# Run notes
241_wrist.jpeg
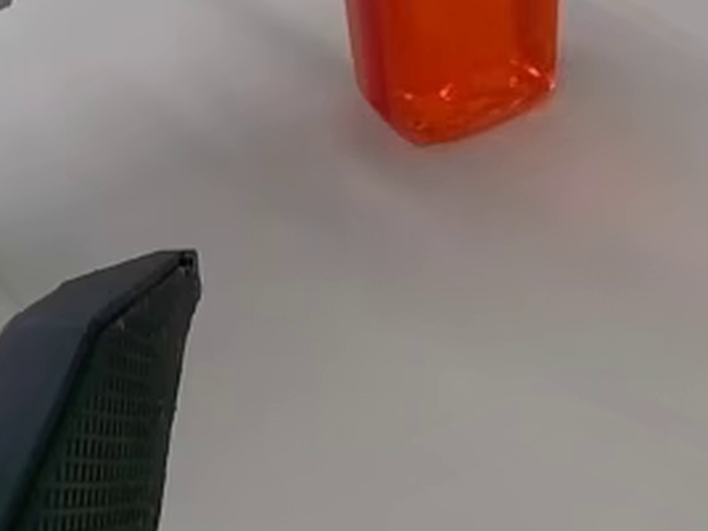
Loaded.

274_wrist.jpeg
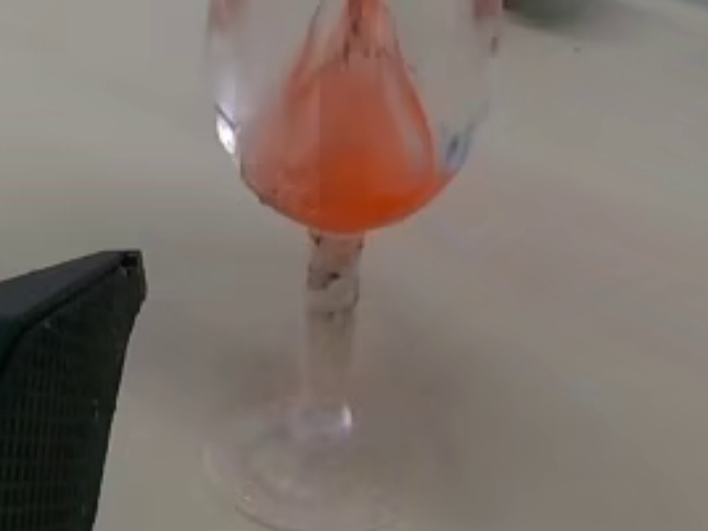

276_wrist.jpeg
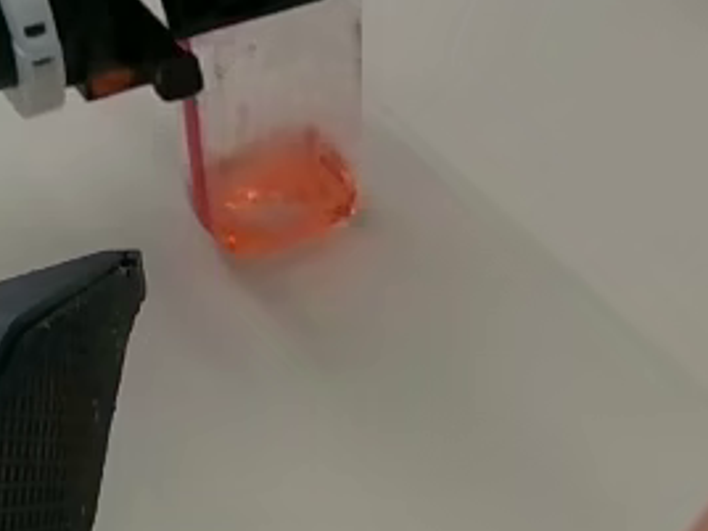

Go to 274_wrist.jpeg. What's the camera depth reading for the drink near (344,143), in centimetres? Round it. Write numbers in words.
Twenty-five centimetres.
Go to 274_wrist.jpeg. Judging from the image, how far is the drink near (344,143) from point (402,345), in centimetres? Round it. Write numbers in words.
Twelve centimetres.
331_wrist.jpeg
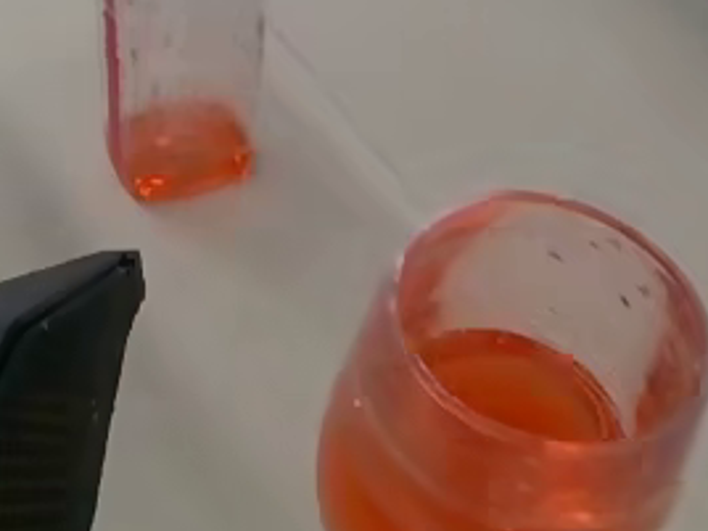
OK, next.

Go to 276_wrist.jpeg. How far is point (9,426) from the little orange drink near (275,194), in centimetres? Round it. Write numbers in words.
Twenty-nine centimetres.
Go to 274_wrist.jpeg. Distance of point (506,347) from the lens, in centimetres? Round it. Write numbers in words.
Thirty-six centimetres.
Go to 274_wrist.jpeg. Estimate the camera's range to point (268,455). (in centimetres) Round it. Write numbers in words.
Thirty-one centimetres.
